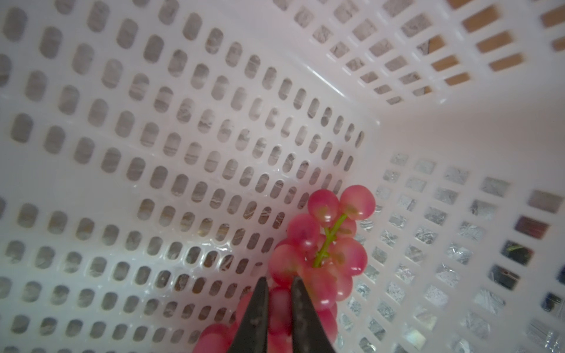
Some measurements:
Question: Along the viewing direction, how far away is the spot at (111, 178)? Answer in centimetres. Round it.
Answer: Somewhere near 9 cm.

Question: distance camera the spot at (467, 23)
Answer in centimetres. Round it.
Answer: Estimated at 6 cm.

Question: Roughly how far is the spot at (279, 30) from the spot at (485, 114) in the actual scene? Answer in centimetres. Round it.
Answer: I'd say 10 cm.

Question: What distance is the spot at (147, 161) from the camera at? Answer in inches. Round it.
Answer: It's 4 in away.

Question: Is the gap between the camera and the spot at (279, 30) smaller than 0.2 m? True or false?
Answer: true

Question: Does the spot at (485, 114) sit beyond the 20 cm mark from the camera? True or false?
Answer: false

